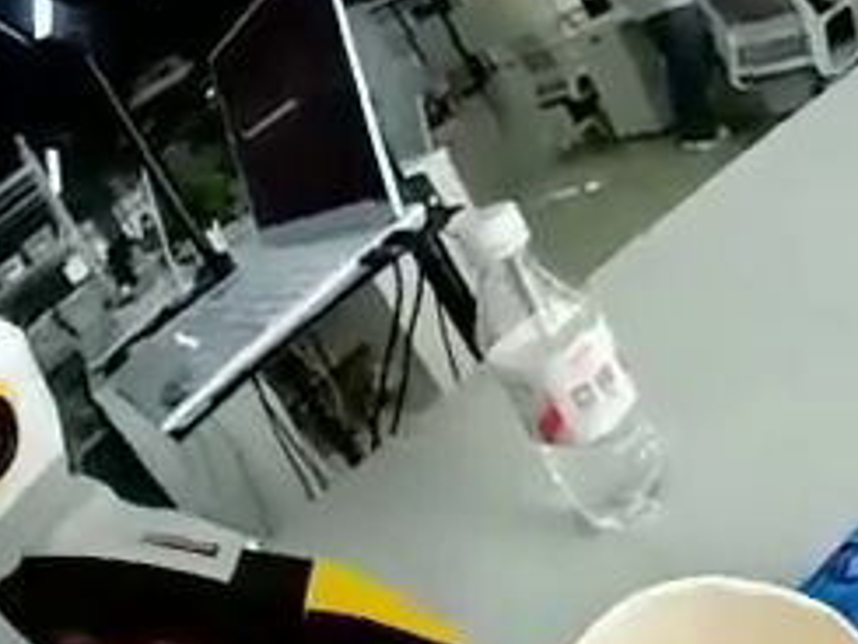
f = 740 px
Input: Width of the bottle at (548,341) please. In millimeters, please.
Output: 54 millimeters
